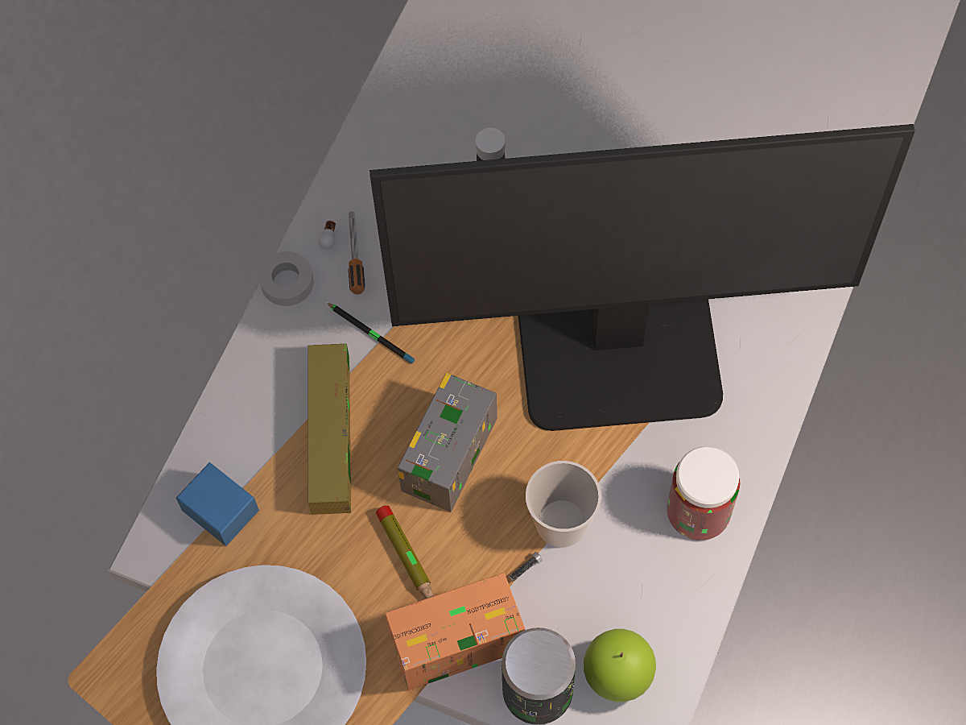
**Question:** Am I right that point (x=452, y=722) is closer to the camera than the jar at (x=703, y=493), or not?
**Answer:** Nope

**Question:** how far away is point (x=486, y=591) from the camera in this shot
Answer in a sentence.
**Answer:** Along the camera's viewing axis, point (x=486, y=591) is 6.2 ft out.

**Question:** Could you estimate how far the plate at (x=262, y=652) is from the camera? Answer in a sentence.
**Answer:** The range from the camera to the plate at (x=262, y=652) is 6.3 ft.

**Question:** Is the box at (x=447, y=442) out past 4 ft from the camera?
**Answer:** Yep

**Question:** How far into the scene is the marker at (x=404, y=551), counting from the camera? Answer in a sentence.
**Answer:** The distance from the camera to the marker at (x=404, y=551) is 6.4 ft.

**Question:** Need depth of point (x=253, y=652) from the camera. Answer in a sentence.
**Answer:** From the viewpoint of this photo, point (x=253, y=652) is 6.3 ft away.

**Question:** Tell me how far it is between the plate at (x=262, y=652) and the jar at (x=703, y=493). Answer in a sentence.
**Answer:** Taking depth into account, the plate at (x=262, y=652) and the jar at (x=703, y=493) are 1.6 ft apart.

